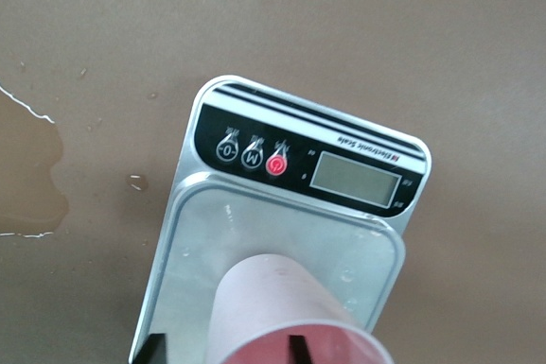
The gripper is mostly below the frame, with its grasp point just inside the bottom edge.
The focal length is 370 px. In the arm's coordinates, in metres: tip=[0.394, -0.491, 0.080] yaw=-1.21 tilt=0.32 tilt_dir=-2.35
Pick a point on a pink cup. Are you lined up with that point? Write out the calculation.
Pink cup: pixel (269, 301)
Spot straight below the gripper: (221, 308)
Offset right in the image ~ 0.020 m
Offset up in the image ~ 0.025 m
Image right, in the arm's axes = (cos(yaw), sin(yaw)) = (cos(-1.21), sin(-1.21)) = (0.353, -0.936)
Image up, in the arm's axes = (-sin(yaw), cos(yaw)) = (0.936, 0.353)
Move = offset right * image right + offset up * image up = 0.020 * (0.353, -0.936) + 0.025 * (0.936, 0.353) = (0.030, -0.010) m
Target = tip + move = (0.394, -0.491) + (0.030, -0.010) = (0.424, -0.501) m
Distance to move = sqrt(0.030**2 + (-0.010)**2) = 0.032 m
Lined up (within 0.02 m)? 0.032 >= 0.02, so no
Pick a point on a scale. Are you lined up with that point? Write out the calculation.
Scale: pixel (283, 174)
Spot straight below the gripper: (221, 308)
Offset right in the image ~ 0.041 m
Offset up in the image ~ 0.061 m
Image right, in the arm's axes = (cos(yaw), sin(yaw)) = (cos(-1.21), sin(-1.21)) = (0.353, -0.936)
Image up, in the arm's axes = (-sin(yaw), cos(yaw)) = (0.936, 0.353)
Move = offset right * image right + offset up * image up = 0.041 * (0.353, -0.936) + 0.061 * (0.936, 0.353) = (0.072, -0.017) m
Target = tip + move = (0.394, -0.491) + (0.072, -0.017) = (0.466, -0.508) m
Distance to move = sqrt(0.072**2 + (-0.017)**2) = 0.074 m
Lined up (within 0.02 m)? 0.074 >= 0.02, so no
